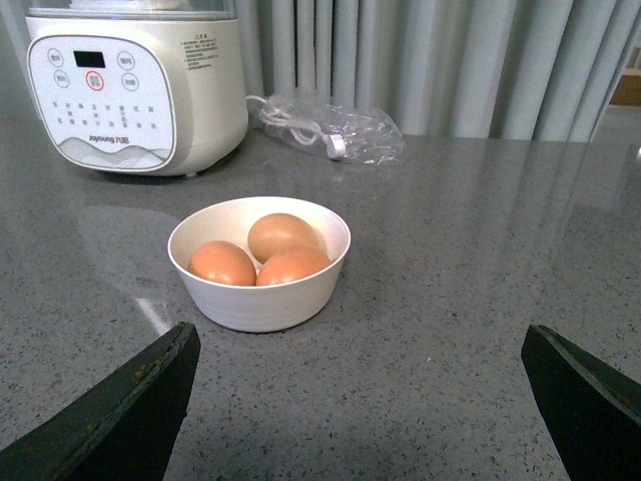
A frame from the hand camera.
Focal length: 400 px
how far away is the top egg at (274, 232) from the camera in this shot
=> roughly 11.1 in
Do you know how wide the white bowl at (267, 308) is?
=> roughly 4.1 in
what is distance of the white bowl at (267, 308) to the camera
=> roughly 9.0 in
